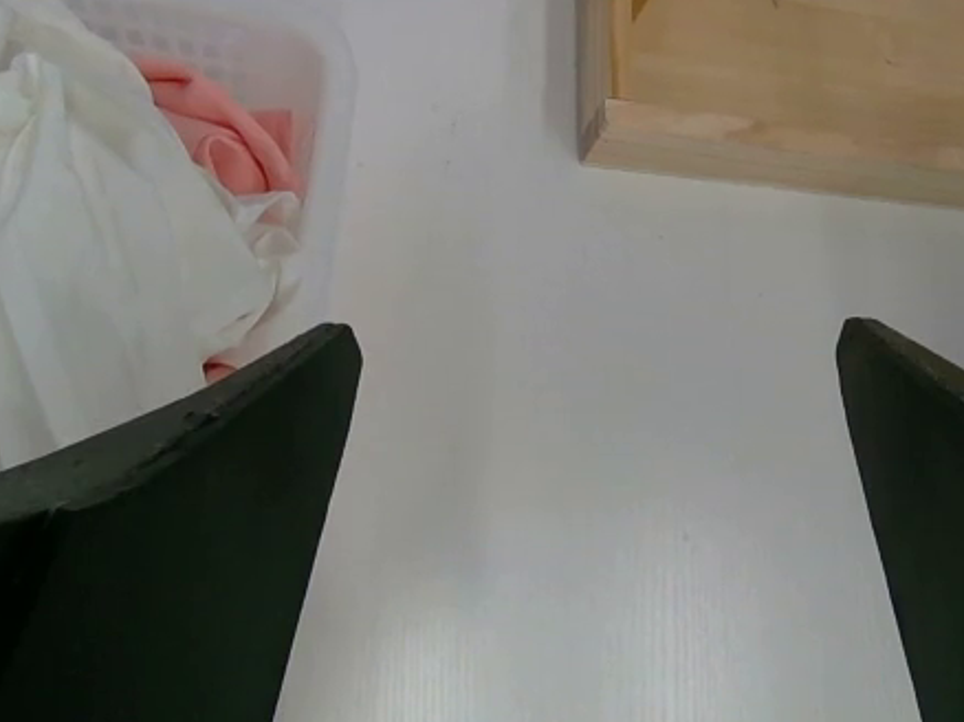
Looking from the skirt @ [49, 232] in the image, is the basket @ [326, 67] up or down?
up
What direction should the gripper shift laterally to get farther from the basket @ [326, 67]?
right
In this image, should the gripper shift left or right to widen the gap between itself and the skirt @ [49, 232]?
right
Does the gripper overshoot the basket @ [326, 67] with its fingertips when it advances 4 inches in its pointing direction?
no
